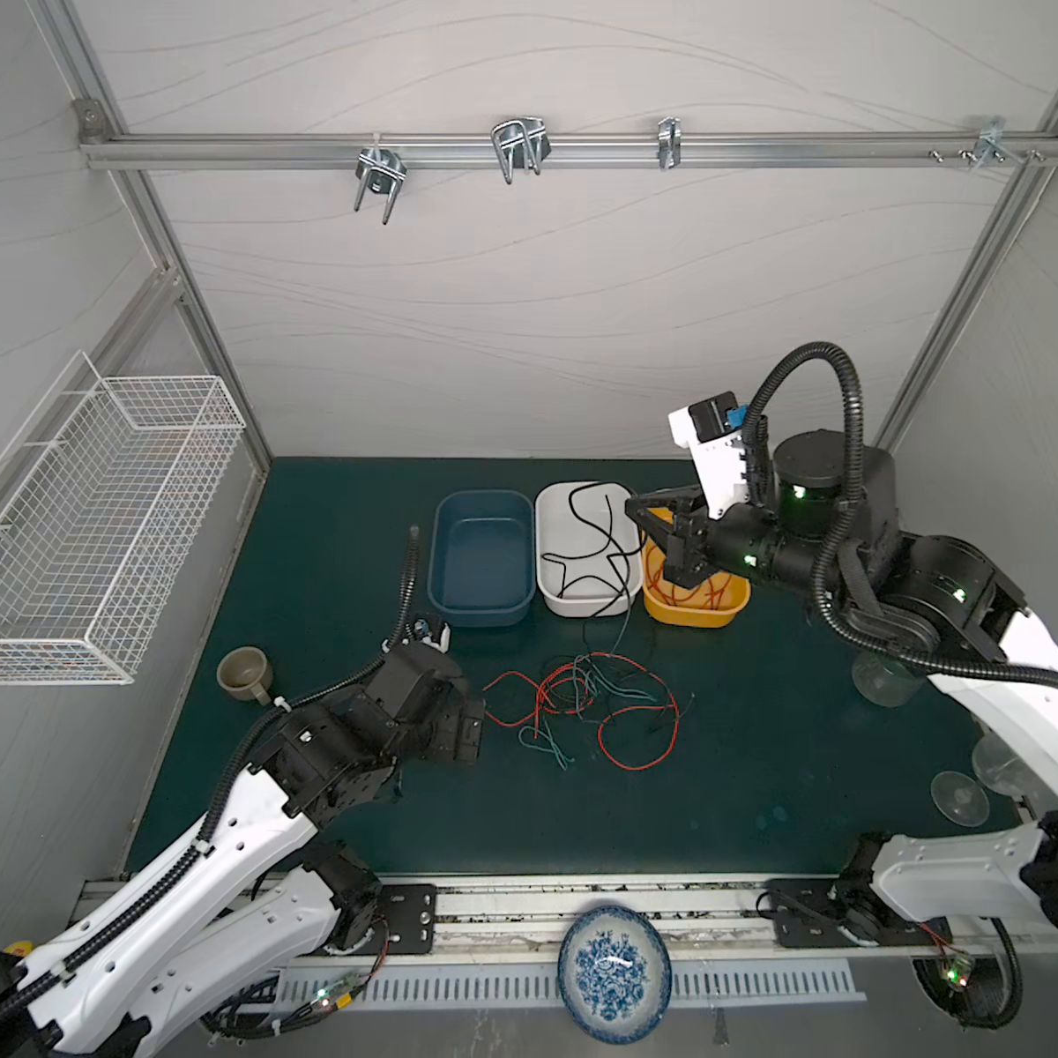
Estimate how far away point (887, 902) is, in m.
0.634
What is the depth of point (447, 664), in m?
0.589
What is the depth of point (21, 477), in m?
0.660
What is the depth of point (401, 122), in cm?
78.9
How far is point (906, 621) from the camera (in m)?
0.402
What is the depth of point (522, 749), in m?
0.873
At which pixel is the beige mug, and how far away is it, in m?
(243, 673), 0.930 m
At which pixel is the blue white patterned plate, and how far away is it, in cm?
(614, 972), 71.0 cm
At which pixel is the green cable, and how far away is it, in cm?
(581, 766), 86.8 cm
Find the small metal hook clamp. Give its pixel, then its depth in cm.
(669, 152), 79.3 cm
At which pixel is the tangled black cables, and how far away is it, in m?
(534, 775), 0.862 m
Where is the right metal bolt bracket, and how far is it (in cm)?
(991, 144), 78.0 cm
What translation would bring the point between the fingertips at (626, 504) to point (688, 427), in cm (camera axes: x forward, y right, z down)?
-9.1, 3.7, -5.9
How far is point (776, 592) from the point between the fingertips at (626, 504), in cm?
16.7
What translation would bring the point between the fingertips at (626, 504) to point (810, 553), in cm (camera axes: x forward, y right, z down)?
-16.7, 10.2, 3.6
